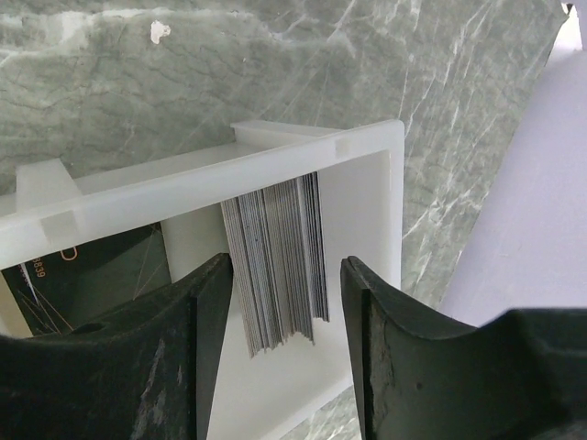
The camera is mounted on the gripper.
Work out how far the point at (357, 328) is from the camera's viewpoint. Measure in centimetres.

11.2

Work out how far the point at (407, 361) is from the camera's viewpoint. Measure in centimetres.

6.0

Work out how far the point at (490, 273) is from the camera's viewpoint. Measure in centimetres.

40.5

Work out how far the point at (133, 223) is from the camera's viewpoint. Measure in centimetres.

9.3

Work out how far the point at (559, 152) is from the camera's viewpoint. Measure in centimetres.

39.5

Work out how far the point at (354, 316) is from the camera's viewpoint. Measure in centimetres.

11.8

